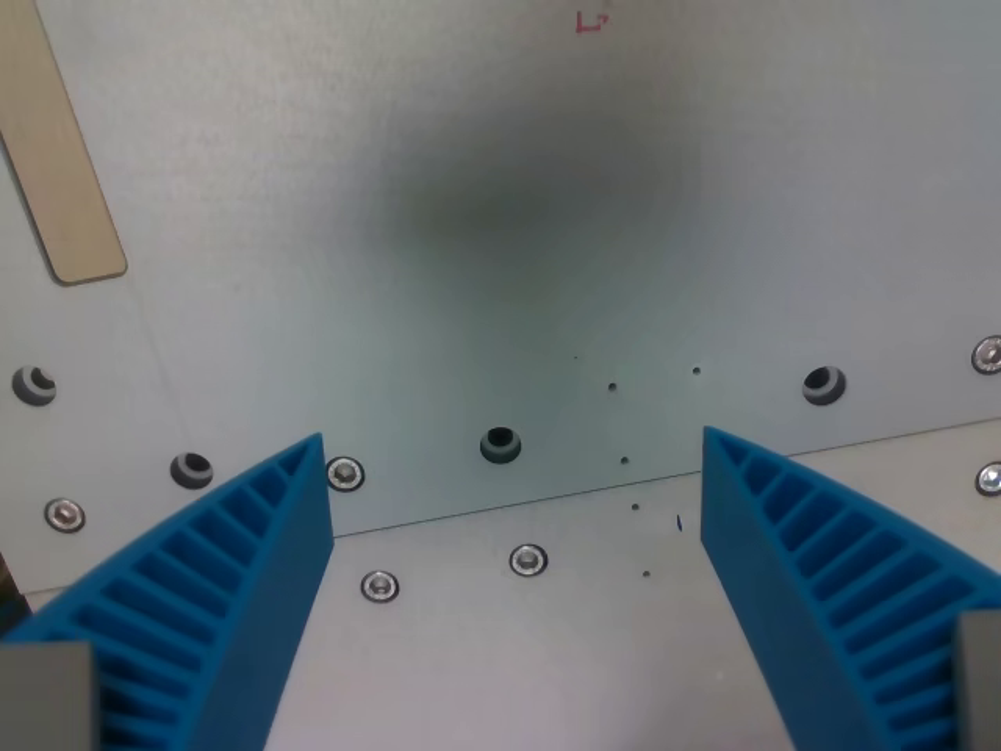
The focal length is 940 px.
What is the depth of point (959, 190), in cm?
37.2
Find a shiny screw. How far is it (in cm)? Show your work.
Pixel: (64, 515)
Endpoints: (46, 516), (85, 516)
Size in the image = 85 - 46 = 39 px
Real size ≈ 1.7 cm
Distance from the camera = focal length * real size / size in the image = 940 * 1.7 / 39 = 41.0 cm
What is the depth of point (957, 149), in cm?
36.5
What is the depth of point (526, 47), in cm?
34.3
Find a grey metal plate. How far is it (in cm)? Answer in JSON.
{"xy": [412, 222], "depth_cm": 37.1}
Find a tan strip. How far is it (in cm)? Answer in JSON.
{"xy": [39, 129], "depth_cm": 34.9}
